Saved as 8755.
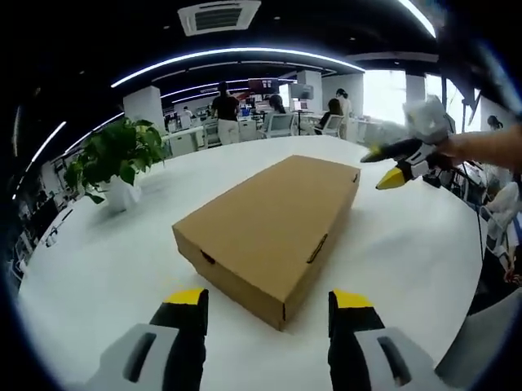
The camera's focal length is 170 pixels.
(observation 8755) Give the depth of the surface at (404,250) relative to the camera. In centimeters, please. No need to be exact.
approx. 23 centimetres
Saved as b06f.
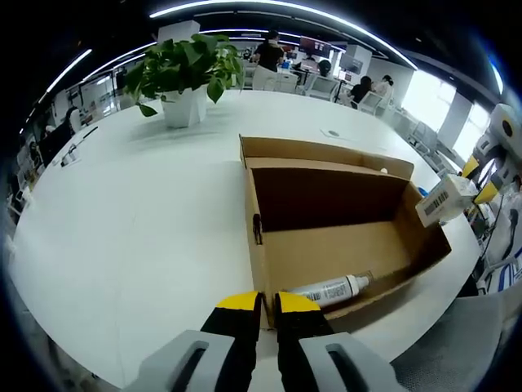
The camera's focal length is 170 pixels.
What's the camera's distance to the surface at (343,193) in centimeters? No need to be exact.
approx. 23 centimetres
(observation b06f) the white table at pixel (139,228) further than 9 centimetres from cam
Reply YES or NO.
YES
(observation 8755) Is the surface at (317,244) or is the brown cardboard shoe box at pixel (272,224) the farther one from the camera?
the brown cardboard shoe box at pixel (272,224)
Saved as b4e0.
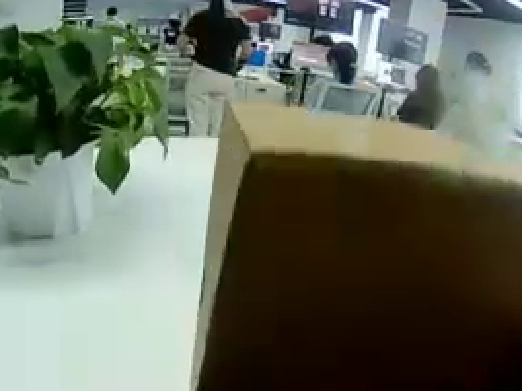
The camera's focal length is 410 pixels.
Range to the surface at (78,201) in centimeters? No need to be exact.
approx. 54 centimetres
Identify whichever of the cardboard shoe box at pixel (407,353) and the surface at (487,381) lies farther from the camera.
the surface at (487,381)
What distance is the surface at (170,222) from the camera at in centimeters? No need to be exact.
approx. 60 centimetres
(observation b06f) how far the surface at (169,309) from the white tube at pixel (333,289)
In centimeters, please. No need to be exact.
approx. 19 centimetres
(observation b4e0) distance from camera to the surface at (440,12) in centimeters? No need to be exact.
approx. 530 centimetres
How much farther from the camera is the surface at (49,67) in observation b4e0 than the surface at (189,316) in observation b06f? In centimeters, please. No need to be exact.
23 centimetres
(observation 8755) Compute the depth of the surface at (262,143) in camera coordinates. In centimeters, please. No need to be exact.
approx. 91 centimetres
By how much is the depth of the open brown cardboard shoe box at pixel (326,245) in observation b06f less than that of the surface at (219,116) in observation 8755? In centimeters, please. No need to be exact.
203 centimetres
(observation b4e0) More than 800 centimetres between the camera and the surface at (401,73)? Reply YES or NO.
NO
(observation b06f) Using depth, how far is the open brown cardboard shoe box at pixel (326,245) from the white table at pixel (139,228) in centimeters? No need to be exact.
approx. 29 centimetres
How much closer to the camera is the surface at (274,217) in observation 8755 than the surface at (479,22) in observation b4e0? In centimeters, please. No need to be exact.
483 centimetres
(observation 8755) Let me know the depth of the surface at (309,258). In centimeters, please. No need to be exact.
approx. 14 centimetres
